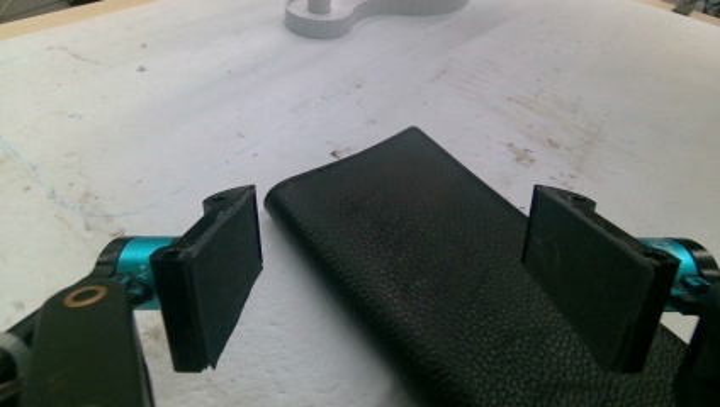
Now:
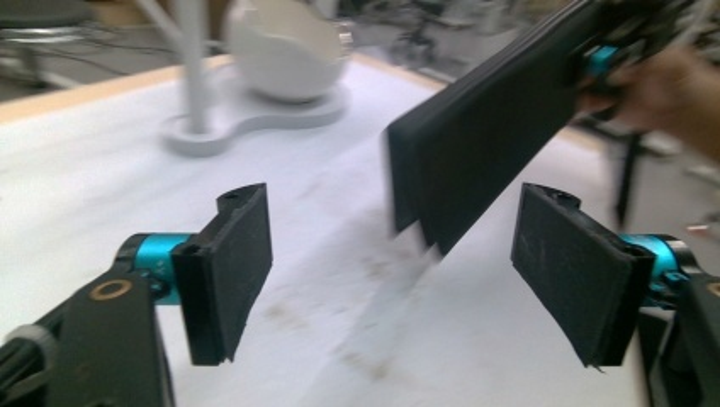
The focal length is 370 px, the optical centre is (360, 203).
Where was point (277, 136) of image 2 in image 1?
[398, 21]
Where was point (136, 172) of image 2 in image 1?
[265, 49]
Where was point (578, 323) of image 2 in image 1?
on the gripper
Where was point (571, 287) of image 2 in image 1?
on the gripper
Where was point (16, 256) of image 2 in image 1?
[173, 115]
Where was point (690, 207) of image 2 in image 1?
out of view
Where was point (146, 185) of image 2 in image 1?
[276, 61]
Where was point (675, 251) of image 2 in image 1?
on the gripper
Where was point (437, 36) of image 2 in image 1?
out of view
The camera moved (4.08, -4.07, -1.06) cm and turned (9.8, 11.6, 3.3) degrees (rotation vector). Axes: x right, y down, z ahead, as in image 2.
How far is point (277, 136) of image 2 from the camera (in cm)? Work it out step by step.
Match in image 1: (398, 21)
Lens distortion: small
With the camera's turn undone = (398, 21) rotated by (-9.8, -11.6, -3.3) degrees = (315, 94)
Parallax in y = 94 - 136 = -42 px
Pixels from centre = 94 - 203 = -109 px
Depth = (focal length * move down - pixels from centre * move ahead) / parallax = (370 * (-4.07) - (-109) * (-1.06)) / (-42) = (-1505.9 - 115.54) / (-42) = -1621.44 / (-42) = 38.6 cm
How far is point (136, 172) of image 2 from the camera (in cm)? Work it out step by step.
Match in image 1: (265, 49)
Lens distortion: small
With the camera's turn undone = (265, 49) rotated by (-9.8, -11.6, -3.3) degrees = (180, 118)
Parallax in y = 118 - 172 = -54 px
Pixels from centre = 118 - 203 = -85 px
Depth = (focal length * move down - pixels from centre * move ahead) / parallax = (370 * (-4.07) - (-85) * (-1.06)) / (-54) = (-1505.9 - 90.1) / (-54) = -1596 / (-54) = 29.6 cm
